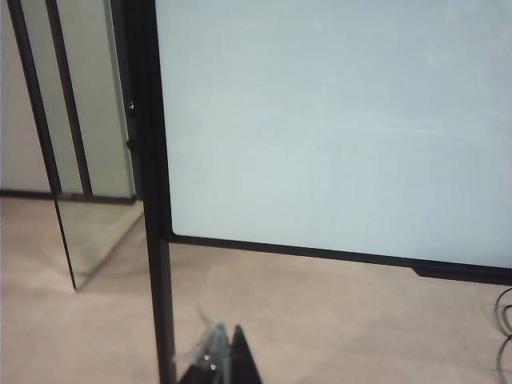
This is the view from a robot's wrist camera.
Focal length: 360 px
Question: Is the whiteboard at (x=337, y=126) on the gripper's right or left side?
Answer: right

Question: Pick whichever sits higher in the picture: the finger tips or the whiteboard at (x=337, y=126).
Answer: the whiteboard at (x=337, y=126)

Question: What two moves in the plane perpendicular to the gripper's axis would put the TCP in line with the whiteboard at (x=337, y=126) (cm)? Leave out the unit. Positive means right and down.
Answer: 10, 8

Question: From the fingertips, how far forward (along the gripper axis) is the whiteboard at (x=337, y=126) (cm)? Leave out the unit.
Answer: 41

